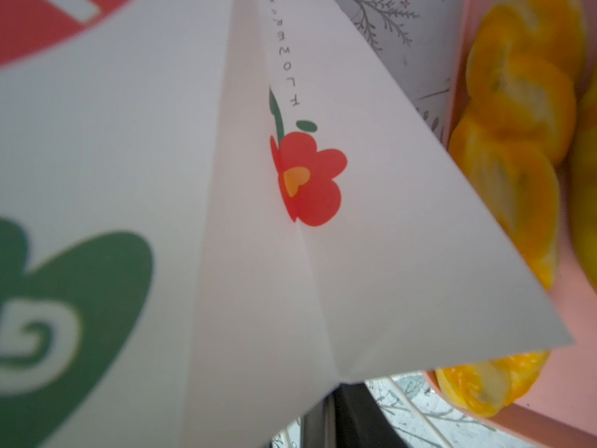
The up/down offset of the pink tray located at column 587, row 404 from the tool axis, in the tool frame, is 2 inches down.
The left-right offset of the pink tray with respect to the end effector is 6 inches right.
